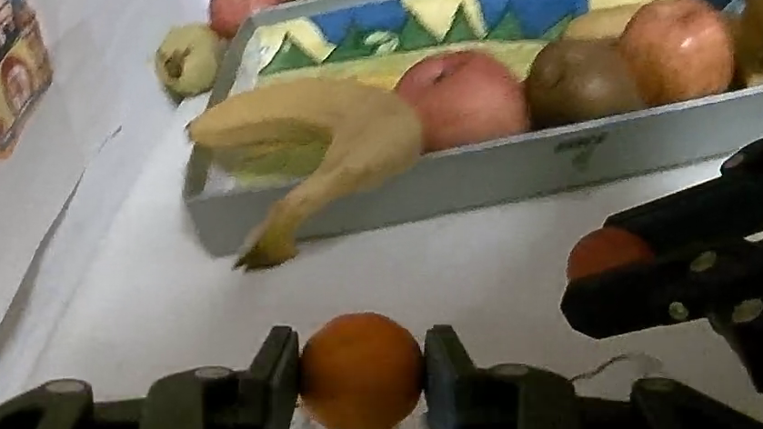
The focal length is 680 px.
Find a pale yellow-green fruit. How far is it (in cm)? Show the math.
Position in the image: (189, 56)
Endpoints: (177, 96), (198, 23)
Span in pixels = sqrt((198 - 177)^2 + (96 - 23)^2) = 76 px
True span: about 5.7 cm
Depth = focal length * true span / span in pixels = 680 * 5.7 / 76 = 51.0 cm
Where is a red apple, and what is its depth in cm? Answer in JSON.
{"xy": [467, 97], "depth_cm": 30.0}
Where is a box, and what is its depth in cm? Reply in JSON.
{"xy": [507, 7], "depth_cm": 50.0}
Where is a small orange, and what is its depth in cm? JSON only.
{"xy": [361, 373], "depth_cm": 15.4}
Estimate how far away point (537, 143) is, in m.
0.291
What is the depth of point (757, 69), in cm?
31.1
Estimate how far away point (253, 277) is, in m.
0.311
